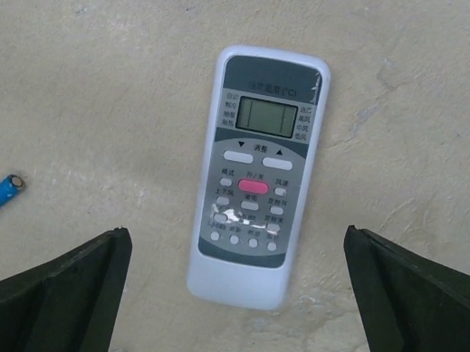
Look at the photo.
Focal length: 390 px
The side of the gripper that the blue battery @ 10,187 is on is the left.
The forward offset of the blue battery @ 10,187 from the gripper's fingertips along the gripper's pointing direction is 5.2 cm.
